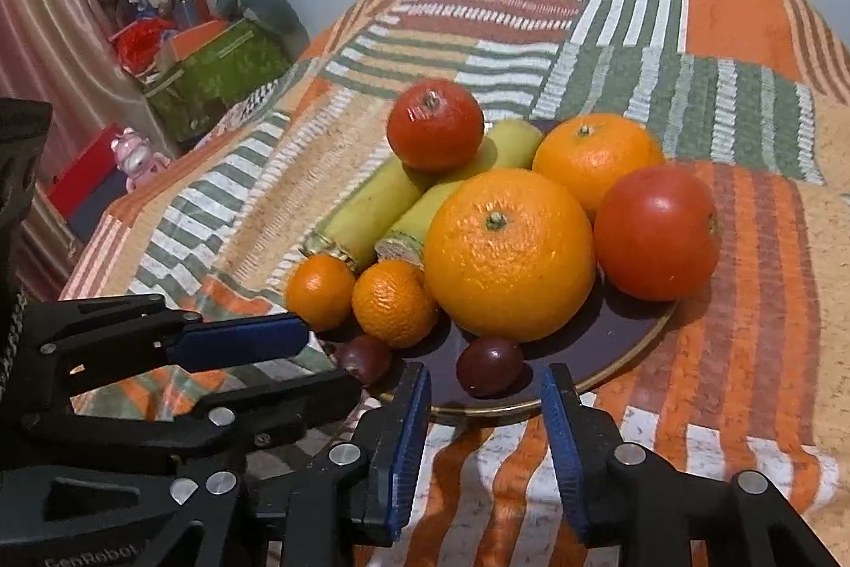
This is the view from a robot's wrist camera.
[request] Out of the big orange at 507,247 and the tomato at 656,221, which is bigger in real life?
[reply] the big orange
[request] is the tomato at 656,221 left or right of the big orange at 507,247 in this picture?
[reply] right
